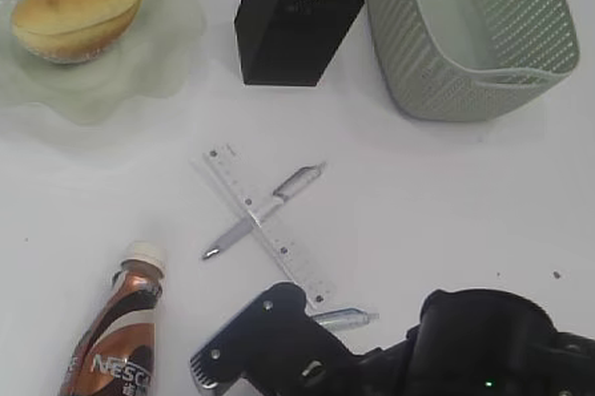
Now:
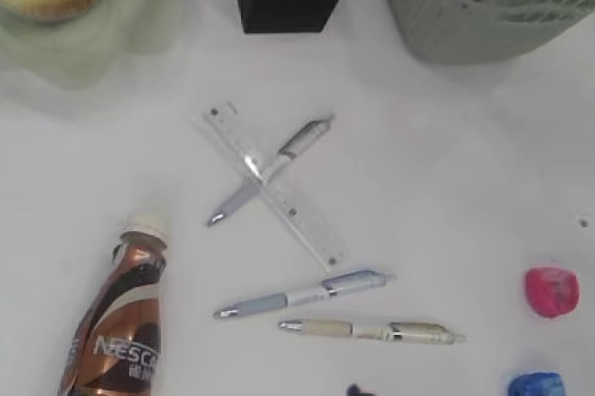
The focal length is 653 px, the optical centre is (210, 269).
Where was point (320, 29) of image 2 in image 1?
[314, 84]
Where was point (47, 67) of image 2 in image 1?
[59, 105]
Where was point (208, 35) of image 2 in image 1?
[211, 83]
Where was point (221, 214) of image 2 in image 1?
[216, 249]
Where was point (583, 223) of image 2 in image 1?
[557, 275]
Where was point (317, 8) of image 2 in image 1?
[312, 65]
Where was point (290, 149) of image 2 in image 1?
[283, 192]
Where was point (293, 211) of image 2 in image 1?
[284, 250]
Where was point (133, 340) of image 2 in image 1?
[129, 361]
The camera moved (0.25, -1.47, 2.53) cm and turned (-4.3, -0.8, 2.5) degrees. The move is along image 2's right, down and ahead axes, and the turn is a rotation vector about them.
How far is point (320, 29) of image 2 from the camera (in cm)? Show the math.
Match in image 1: (314, 84)
Lens distortion: small
Without the rotation = (314, 84) rotated by (4.3, 0.8, -2.5) degrees = (317, 25)
Parallax in y = 25 − 29 = -4 px, too small to triangulate
Estimated depth ≈ 57.2 cm
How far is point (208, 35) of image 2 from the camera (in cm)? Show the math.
Match in image 1: (211, 83)
Lens distortion: small
Without the rotation = (211, 83) rotated by (4.3, 0.8, -2.5) degrees = (211, 29)
Parallax in y = 29 − 35 = -6 px, too small to triangulate
Estimated depth ≈ 55.3 cm
